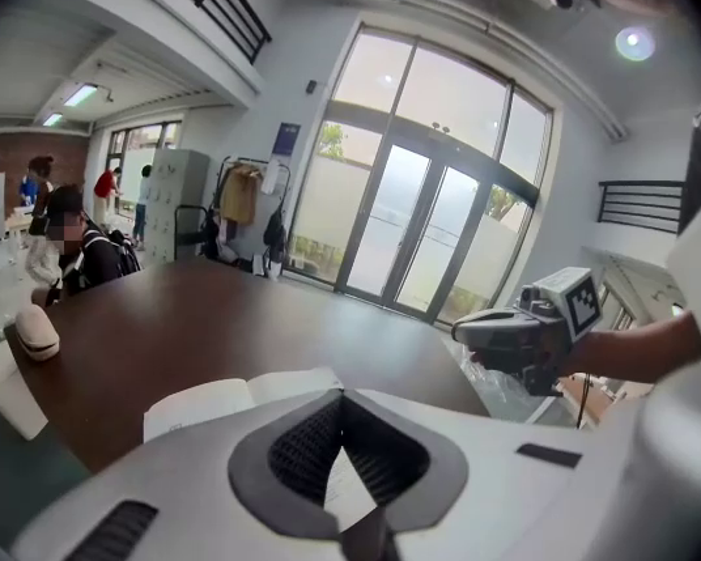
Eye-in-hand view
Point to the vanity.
Not visible
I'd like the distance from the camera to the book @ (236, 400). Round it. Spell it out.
Twenty-five centimetres
